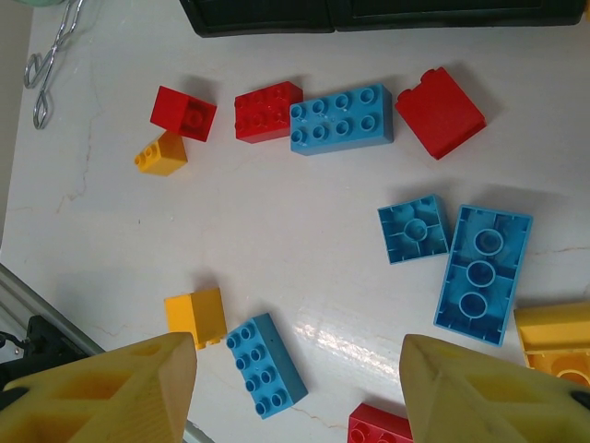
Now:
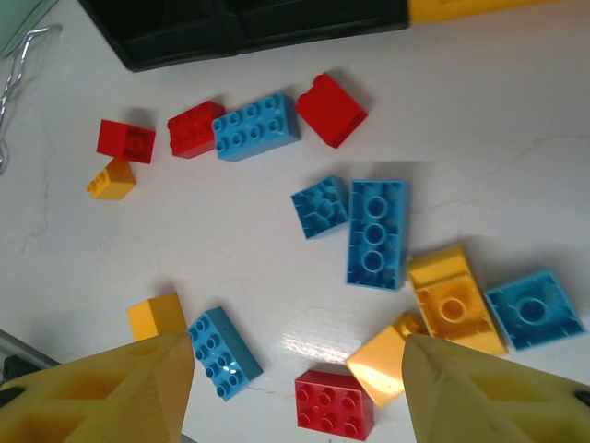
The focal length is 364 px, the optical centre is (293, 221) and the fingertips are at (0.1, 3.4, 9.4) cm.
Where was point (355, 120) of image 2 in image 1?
[472, 130]
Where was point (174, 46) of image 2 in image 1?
[259, 13]
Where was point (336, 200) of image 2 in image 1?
[436, 224]
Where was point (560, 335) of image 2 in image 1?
out of view
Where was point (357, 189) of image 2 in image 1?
[464, 216]
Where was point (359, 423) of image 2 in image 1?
out of view
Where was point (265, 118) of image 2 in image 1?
[357, 112]
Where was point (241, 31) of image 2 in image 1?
[348, 4]
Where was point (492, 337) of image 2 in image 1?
out of view
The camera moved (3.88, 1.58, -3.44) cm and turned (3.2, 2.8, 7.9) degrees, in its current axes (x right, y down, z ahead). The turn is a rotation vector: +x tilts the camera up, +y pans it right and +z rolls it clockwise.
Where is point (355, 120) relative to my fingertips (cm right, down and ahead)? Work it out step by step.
In image 1: (472, 130)
Lens distortion: small
With the camera's turn undone = (472, 130) rotated by (-3.2, -2.8, -7.9) degrees = (436, 131)
Parallax in x = 436 − 355 = 81 px
Pixels from centre = 436 − 293 = 143 px
Depth = (focal length × move right − pixels from centre × move ahead) ÷ parallax = (364 × 3.88 − 143 × (-3.44)) ÷ 81 = (1412.32 − (-491.92)) ÷ 81 = 1904.24 ÷ 81 = 23.5 cm
Right of the camera = (x − centre x) × depth ÷ focal length = (355 − 293) × 23.5 ÷ 364 = 4.0 cm
Down from the camera = (y − centre y) × depth ÷ focal length = (120 − 221) × 23.5 ÷ 364 = -6.5 cm
Offset = (right, down, depth) − fingertips = (4.0, -6.5, 23.5) − (0.1, 3.4, 9.4) = (3.9, -9.9, 14.1) cm
Would closing now pinch that exact spot? no
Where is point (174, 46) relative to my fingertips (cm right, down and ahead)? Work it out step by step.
In image 1: (259, 13)
Lens distortion: small
With the camera's turn undone = (259, 13) rotated by (-3.2, -2.8, -7.9) degrees = (216, 45)
Parallax in x = 216 − 174 = 42 px
Pixels from centre = 216 − 293 = -77 px
Depth = (focal length × move right − pixels from centre × move ahead) ÷ parallax = (364 × 3.88 − (-77) × (-3.44)) ÷ 42 = (1412.32 − 264.88) ÷ 42 = 1147.44 ÷ 42 = 27.3 cm
Right of the camera ≈ -9.0 cm
Down from the camera ≈ -13.3 cm
Offset = (right, down, depth) − fingertips = (-9.0, -13.3, 27.3) − (0.1, 3.4, 9.4) = (-9.1, -16.7, 17.9) cm
Would closing now pinch that exact spot? no
